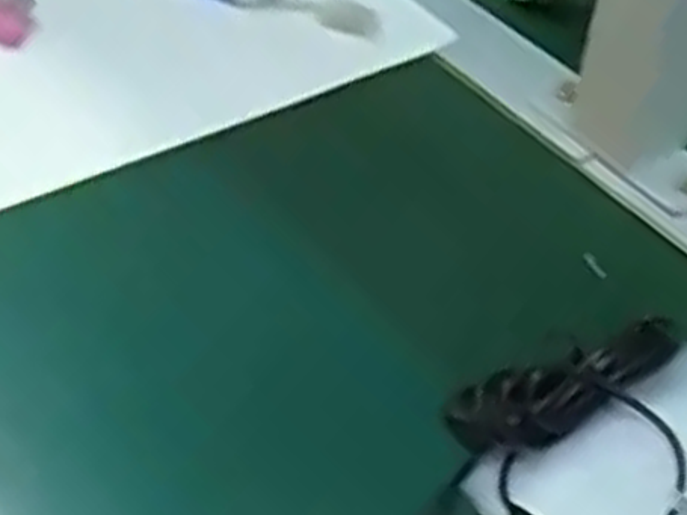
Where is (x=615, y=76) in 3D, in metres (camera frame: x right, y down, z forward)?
(0.121, -0.081, 0.539)

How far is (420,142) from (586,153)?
0.083 m

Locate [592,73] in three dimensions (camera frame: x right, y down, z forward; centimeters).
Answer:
(11.3, -8.4, 54.8)

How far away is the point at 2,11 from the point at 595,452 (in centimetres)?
39.0

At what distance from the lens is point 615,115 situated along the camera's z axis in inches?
21.66

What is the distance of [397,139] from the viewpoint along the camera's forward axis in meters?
0.545

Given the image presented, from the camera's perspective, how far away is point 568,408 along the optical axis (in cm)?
44.7

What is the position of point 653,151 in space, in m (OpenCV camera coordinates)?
(0.143, -0.049, 0.558)

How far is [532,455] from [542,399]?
0.022 metres

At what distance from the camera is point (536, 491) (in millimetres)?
421

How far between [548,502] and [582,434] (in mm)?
36

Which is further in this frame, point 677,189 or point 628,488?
point 677,189

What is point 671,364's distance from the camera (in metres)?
0.459

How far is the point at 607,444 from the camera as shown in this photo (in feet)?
1.427

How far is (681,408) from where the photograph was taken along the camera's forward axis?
441 mm

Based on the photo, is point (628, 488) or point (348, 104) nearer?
point (628, 488)

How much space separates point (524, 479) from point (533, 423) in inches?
1.00

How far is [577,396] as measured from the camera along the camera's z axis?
44.8cm

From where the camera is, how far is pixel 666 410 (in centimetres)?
44.1

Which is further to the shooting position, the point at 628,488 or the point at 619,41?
the point at 619,41

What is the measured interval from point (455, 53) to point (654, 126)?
0.415ft
